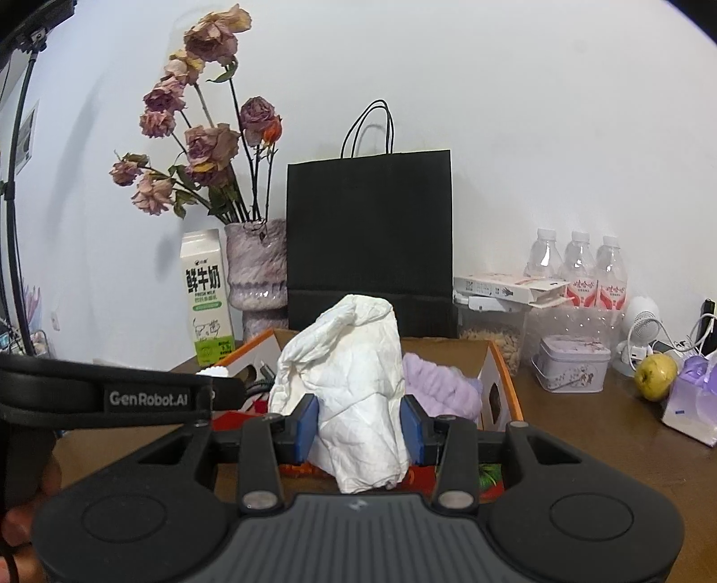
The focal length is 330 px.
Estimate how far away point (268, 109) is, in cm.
37.8
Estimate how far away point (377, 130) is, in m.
0.511
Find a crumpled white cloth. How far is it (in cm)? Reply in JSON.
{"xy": [354, 381], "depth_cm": 14.7}
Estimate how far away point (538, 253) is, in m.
0.475
